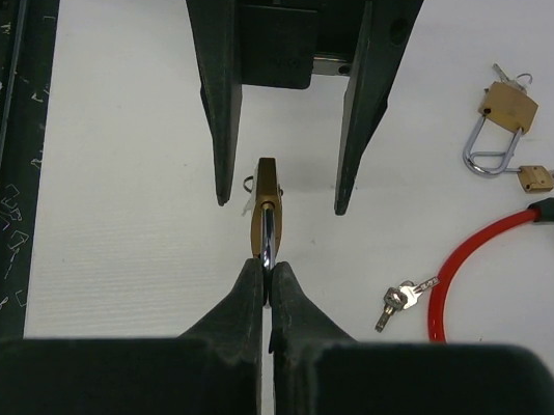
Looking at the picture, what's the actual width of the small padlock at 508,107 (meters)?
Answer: Roughly 0.057 meters
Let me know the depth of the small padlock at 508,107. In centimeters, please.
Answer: Roughly 44.5 centimeters
